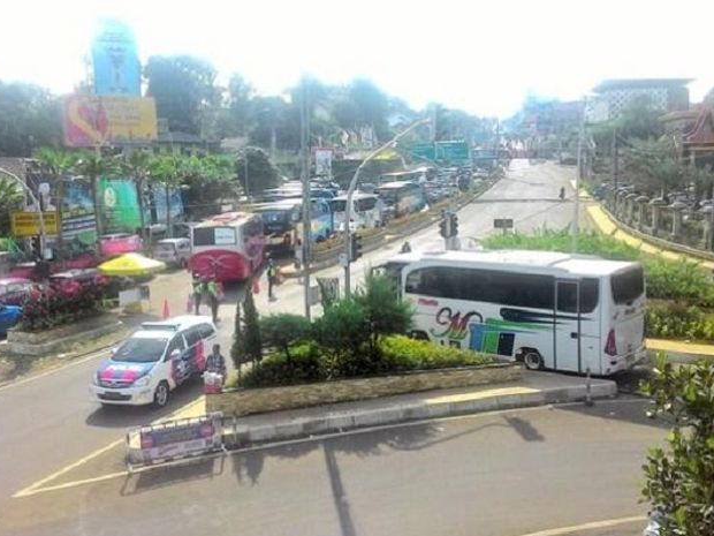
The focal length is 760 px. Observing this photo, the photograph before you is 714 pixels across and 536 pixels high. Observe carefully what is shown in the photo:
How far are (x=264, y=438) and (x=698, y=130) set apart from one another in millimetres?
54281

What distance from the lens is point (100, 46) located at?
52.4 m

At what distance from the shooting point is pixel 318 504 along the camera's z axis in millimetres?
10903

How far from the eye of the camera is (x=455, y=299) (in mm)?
18452

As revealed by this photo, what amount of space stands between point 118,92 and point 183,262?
22.0 meters

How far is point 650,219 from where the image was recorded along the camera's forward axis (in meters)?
44.0

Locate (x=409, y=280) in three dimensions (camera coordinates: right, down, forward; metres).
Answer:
(1.33, 0.32, 19.41)

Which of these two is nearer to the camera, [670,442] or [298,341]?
[670,442]

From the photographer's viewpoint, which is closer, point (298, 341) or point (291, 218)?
point (298, 341)

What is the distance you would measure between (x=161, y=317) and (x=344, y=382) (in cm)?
1328

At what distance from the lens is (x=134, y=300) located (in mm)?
26937

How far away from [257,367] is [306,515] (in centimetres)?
505

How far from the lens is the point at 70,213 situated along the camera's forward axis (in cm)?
4244

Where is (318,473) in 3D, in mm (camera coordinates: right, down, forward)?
(-613, 3255, 12090)

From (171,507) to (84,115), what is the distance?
46.8 meters

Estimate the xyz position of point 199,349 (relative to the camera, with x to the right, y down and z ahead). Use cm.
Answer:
(-375, 195, 1817)

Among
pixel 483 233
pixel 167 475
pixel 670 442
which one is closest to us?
pixel 670 442

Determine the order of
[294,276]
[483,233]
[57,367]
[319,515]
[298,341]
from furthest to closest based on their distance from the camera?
[483,233] → [294,276] → [57,367] → [298,341] → [319,515]

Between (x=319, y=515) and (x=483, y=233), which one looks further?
(x=483, y=233)

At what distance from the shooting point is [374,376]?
15565 mm

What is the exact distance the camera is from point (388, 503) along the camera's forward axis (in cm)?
1086

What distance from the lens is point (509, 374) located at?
16.4 m

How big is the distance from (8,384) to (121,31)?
3951 cm
